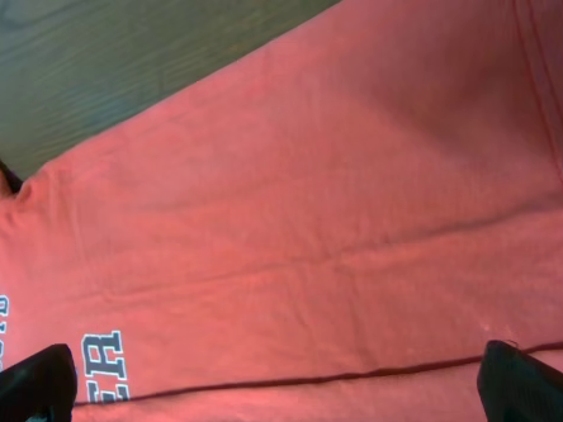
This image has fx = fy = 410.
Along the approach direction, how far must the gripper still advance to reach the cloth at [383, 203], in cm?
Approx. 13.7 centimeters.
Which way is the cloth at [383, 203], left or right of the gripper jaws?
Right.
